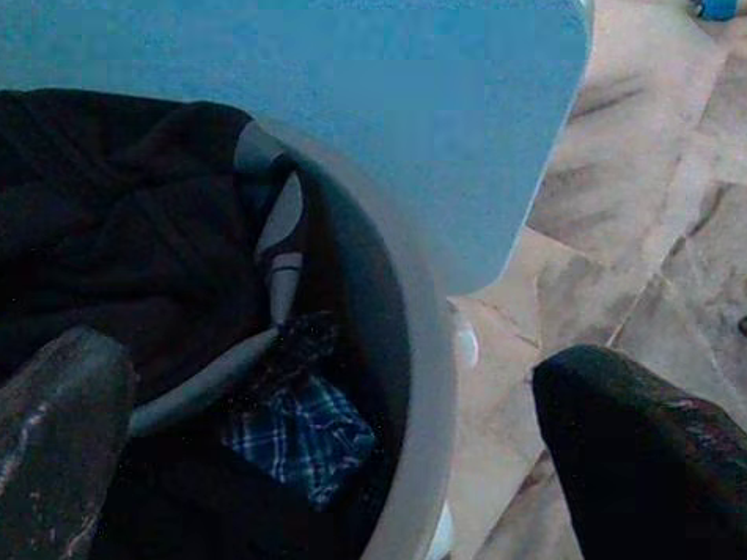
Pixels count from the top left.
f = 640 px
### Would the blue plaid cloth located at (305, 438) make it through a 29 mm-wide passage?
no

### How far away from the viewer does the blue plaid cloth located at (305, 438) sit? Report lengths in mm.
262 mm

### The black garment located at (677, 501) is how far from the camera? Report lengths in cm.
6.9 cm

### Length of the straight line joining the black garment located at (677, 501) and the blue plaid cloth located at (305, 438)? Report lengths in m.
0.198 m

